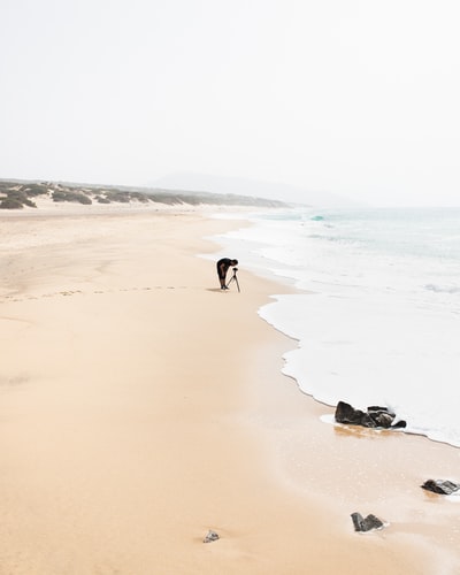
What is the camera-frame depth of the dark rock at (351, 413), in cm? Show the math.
Edges: (335, 410), (364, 417)
True size across the view: about 33.2 cm
Size in pixels = sqrt((364 - 335)^2 + (417 - 410)^2) = 30 px
Focal length: about 490 px
Depth = focal length * true size / size in pixels = 490 * 33.2 / 30 = 542.3 cm
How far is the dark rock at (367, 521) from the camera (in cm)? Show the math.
Edges: (352, 522), (383, 522)
True size across the view: about 22.6 cm
Size in pixels = 383 - 352 = 31 px
Depth = focal length * true size / size in pixels = 490 * 22.6 / 31 = 357.2 cm
